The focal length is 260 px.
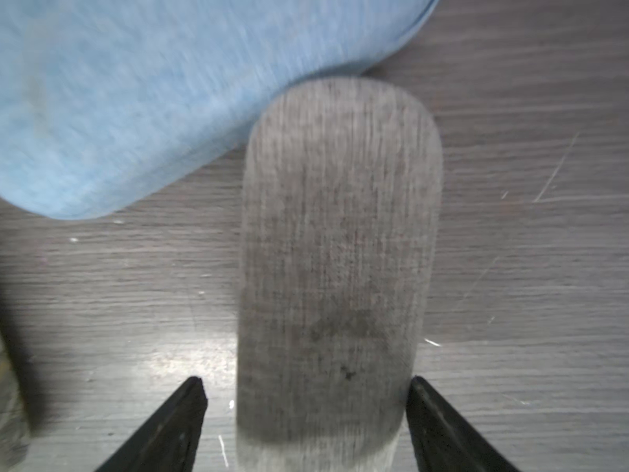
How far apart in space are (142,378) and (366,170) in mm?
133

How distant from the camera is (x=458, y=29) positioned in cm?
9.9

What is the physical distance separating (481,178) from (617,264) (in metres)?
0.068

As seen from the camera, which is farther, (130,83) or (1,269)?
(1,269)

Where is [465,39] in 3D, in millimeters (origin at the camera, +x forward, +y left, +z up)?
(99, -56, 68)

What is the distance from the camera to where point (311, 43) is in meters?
0.069

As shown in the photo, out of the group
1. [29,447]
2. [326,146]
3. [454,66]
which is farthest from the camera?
[29,447]

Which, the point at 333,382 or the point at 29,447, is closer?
the point at 333,382

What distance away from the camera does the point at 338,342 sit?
76mm

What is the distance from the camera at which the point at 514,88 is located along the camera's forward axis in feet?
0.334

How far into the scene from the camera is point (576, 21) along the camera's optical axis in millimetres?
98

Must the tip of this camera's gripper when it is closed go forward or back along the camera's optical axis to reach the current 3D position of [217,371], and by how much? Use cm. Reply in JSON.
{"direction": "forward", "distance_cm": 2.6}

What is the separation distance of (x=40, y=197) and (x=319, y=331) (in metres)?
0.093

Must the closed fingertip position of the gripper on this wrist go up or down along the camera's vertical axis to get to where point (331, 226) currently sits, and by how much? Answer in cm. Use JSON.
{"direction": "up", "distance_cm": 5.4}

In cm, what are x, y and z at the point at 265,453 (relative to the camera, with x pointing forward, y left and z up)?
(8.1, 1.5, -6.3)

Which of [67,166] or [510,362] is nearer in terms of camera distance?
[67,166]

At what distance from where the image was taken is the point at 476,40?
0.100 meters

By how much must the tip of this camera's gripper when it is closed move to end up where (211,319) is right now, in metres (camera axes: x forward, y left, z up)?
(0.022, 0.046, 0.017)

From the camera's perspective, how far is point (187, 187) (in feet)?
0.355

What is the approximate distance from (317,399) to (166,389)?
85mm

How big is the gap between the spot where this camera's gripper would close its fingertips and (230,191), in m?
0.077

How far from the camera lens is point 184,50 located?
0.225 ft

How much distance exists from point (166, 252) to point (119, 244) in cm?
2.0

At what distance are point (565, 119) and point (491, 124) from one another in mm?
28

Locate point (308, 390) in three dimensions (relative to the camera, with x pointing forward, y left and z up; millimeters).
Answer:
(78, 2, -43)

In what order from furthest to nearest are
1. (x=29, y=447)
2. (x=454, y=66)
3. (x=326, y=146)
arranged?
(x=29, y=447)
(x=454, y=66)
(x=326, y=146)

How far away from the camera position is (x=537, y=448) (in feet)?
0.407
